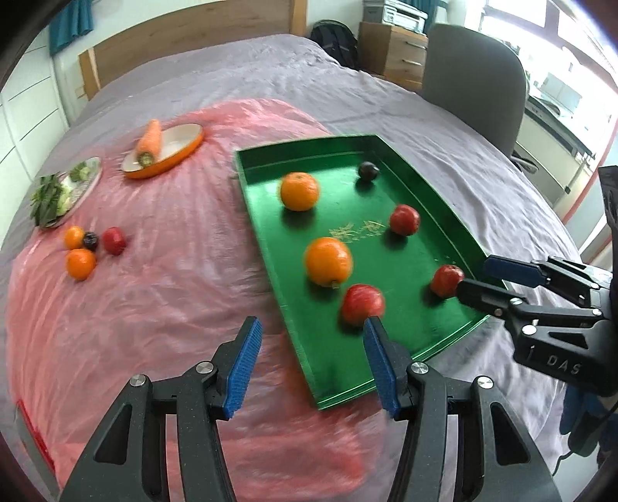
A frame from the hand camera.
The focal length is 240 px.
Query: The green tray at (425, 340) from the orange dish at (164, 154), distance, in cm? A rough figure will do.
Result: about 46 cm
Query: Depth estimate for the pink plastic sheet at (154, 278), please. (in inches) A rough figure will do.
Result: about 8 in
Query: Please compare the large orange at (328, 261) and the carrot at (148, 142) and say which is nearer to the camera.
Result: the large orange
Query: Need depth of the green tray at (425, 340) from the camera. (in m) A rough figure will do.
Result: about 0.19 m
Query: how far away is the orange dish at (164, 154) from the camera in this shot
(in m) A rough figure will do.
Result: about 0.33 m
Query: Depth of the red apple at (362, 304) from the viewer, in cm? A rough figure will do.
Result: about 17 cm
